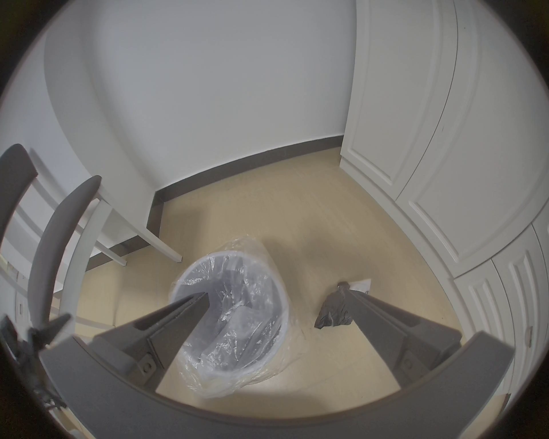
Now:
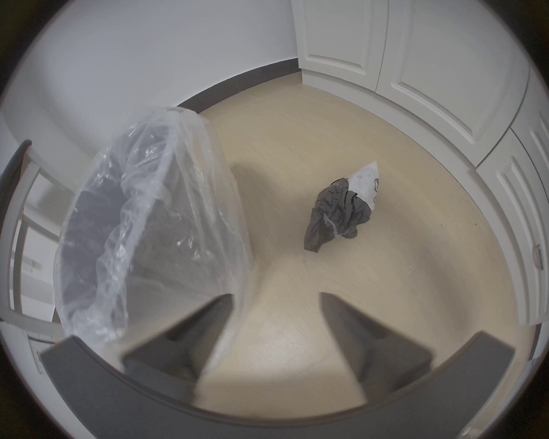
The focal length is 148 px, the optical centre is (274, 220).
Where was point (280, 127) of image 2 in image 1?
[314, 218]
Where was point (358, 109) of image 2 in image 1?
[377, 208]
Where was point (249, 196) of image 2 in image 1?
[284, 276]
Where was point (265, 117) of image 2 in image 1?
[304, 202]
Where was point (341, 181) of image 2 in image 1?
[344, 288]
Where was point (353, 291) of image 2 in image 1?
[335, 352]
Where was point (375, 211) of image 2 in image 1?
hidden
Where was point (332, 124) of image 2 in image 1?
[354, 223]
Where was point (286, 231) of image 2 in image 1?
[303, 307]
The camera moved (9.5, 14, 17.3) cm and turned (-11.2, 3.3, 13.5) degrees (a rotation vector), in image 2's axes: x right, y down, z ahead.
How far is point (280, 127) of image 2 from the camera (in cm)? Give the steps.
Match in image 1: (314, 218)
Lens distortion: too large to triangulate
Depth by eye ≈ 43.6 cm
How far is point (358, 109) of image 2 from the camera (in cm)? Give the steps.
Match in image 1: (377, 208)
Lens distortion: too large to triangulate
Depth by eye ≈ 43.8 cm
